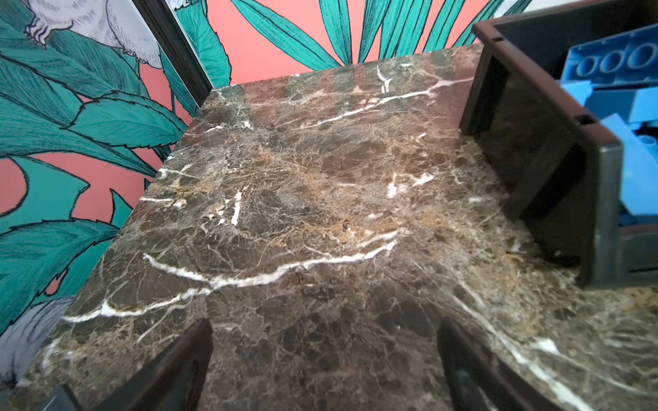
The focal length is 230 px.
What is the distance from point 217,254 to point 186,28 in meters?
0.37

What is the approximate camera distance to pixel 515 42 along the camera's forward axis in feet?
0.61

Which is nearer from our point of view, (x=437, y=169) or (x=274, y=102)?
(x=437, y=169)

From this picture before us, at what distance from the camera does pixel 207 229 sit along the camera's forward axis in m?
0.22

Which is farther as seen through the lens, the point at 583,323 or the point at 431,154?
the point at 431,154

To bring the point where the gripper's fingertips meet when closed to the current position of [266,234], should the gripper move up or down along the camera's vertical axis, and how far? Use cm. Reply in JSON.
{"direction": "up", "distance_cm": 2.1}

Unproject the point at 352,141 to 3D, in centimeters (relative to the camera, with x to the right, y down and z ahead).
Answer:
(3.3, -5.8, 25.3)

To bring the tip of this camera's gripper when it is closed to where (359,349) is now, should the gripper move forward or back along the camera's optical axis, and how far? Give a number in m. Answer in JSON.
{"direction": "forward", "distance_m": 0.046}

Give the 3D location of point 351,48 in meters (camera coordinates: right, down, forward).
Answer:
(0.048, -0.226, 0.373)

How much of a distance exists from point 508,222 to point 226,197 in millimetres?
247

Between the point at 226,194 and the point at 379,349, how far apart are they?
193mm

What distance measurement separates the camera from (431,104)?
262mm

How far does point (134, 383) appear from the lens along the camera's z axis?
0.208 ft

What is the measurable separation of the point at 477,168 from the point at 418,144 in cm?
5.6

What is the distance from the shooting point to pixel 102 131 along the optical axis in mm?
281

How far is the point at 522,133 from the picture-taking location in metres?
0.15

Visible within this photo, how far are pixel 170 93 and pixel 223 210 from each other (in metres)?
0.28

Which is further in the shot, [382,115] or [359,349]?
[382,115]

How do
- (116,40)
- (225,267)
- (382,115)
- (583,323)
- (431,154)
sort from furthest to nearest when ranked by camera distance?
(116,40), (382,115), (431,154), (225,267), (583,323)

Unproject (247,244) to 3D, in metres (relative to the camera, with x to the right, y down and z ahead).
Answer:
(-0.065, 0.037, 0.202)

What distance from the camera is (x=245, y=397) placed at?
0.14m

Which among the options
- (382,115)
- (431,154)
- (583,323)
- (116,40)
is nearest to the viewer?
(583,323)

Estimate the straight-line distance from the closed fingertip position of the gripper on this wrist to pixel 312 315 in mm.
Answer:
67

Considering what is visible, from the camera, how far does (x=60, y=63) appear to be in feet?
0.81

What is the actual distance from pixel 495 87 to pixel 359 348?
20.5 cm

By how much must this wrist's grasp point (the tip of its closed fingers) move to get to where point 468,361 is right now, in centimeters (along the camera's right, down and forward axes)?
(4.9, -0.1, -1.9)

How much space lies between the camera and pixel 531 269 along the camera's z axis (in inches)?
5.77
